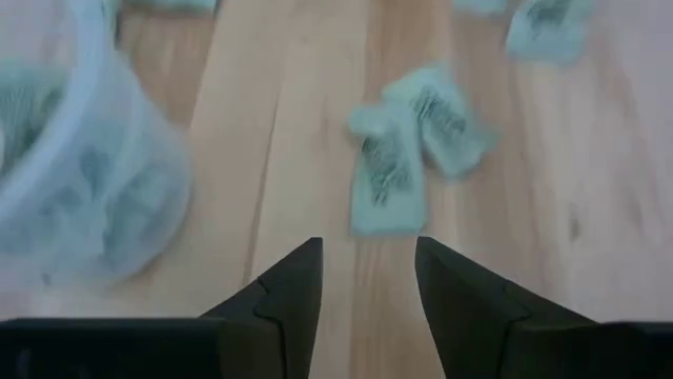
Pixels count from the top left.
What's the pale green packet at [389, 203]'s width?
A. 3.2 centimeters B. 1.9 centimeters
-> A
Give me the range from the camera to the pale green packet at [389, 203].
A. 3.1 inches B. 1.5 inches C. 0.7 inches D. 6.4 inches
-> D
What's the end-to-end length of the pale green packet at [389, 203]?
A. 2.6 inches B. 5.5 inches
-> A
